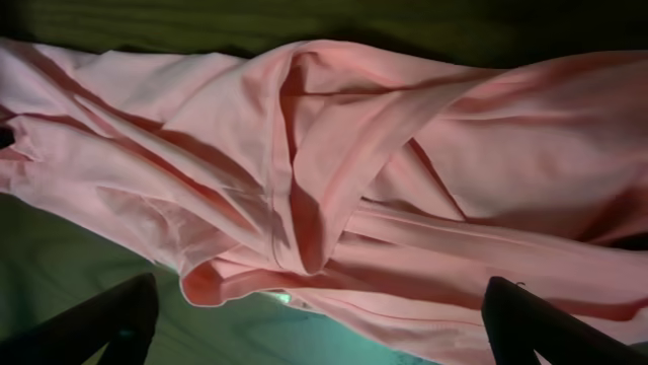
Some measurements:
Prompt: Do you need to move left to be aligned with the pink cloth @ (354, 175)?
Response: No

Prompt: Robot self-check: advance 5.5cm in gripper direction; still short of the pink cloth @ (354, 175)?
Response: Yes

